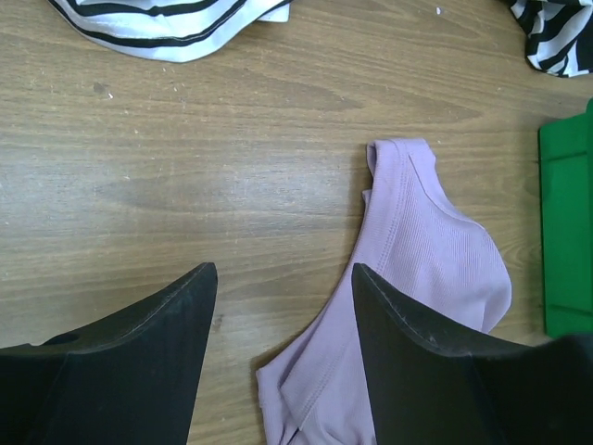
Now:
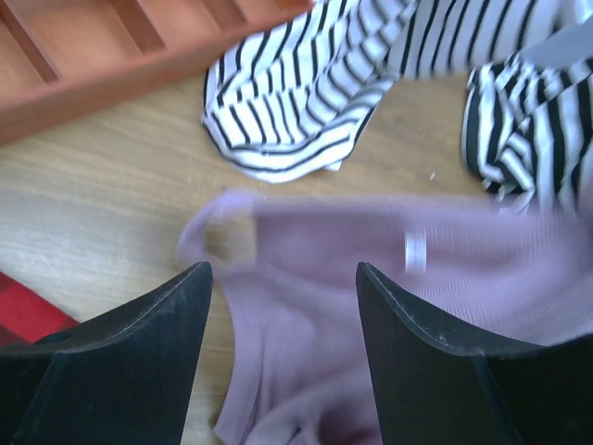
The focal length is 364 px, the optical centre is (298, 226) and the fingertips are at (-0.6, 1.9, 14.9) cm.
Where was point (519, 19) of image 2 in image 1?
out of view
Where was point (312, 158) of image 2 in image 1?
[237, 8]
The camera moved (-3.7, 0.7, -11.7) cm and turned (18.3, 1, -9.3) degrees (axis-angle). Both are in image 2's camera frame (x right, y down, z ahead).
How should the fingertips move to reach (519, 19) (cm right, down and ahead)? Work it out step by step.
Match in image 1: out of view, so can't triangulate
Depth by eye: about 22.8 cm
Right of the camera: about 14.0 cm
Down from the camera: about -13.2 cm
Offset = (right, down, depth) - fingertips = (14.0, -13.2, 22.8) - (-0.6, 1.9, 14.9) = (14.6, -15.1, 7.9) cm
Would the fingertips close on that exact spot? no
